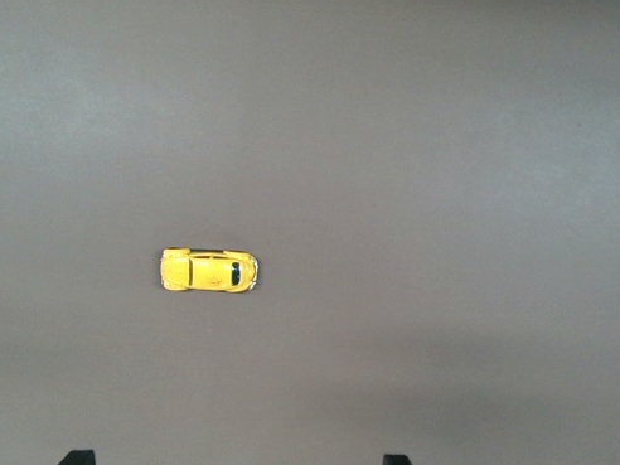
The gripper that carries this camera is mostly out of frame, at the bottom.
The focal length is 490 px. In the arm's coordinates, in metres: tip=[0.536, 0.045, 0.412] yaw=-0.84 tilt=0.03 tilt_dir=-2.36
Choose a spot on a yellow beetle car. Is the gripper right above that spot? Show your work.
Yellow beetle car: at (187, 269)
Going straight down, the gripper lands at: (262, 285)
Gap right in the picture ≈ -0.081 m
Gap up in the picture ≈ 0.025 m
Picture right, in the arm's axes = (cos(yaw), sin(yaw)) = (cos(-0.84), sin(-0.84)) = (0.667, -0.745)
Picture up, in the arm's axes = (-sin(yaw), cos(yaw)) = (0.745, 0.667)
Move = gap right · picture right + gap up · picture up = -0.081 · (0.667, -0.745) + 0.025 · (0.745, 0.667) = (-0.035, 0.077) m
New position = tip + move = (0.536, 0.045) + (-0.035, 0.077) = (0.501, 0.122) m
Distance to move = √((-0.035)² + 0.077²) = 0.085 m
Lined up (within 0.02 m)? 0.085 ≥ 0.02, so no
